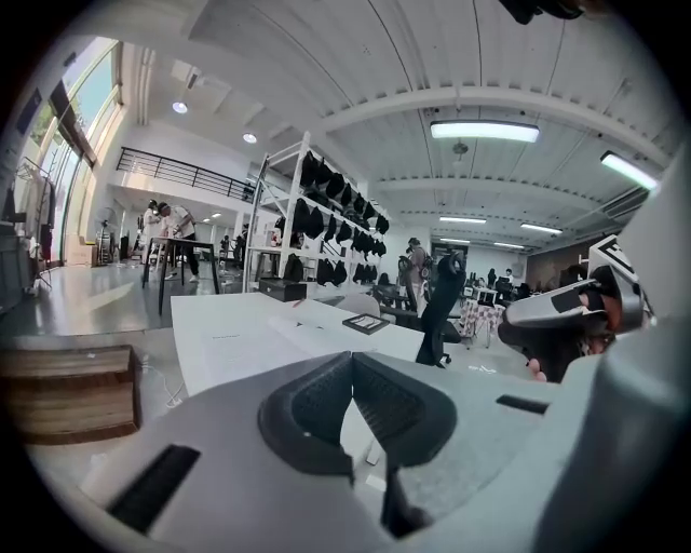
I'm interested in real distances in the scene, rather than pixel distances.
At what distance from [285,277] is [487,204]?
4931 millimetres

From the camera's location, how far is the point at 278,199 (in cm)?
120.9

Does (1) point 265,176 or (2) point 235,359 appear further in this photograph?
(1) point 265,176

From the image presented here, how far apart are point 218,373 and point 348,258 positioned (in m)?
1.68

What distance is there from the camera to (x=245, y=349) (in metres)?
0.28

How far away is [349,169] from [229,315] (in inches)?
114.83

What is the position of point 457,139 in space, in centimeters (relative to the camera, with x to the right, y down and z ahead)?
(154.9, -189.7, 165.7)

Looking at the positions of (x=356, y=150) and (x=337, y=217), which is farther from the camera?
(x=356, y=150)

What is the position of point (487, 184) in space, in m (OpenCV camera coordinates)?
(2.721, -1.741, 2.357)

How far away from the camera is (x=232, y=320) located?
0.41 meters

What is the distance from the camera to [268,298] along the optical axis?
27.88 inches

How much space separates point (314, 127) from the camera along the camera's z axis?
1683 millimetres

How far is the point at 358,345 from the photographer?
407mm

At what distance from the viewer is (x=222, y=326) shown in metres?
0.35

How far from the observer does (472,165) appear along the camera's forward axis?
2114mm

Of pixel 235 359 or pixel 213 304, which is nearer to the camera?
pixel 235 359

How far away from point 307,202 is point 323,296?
0.87 meters
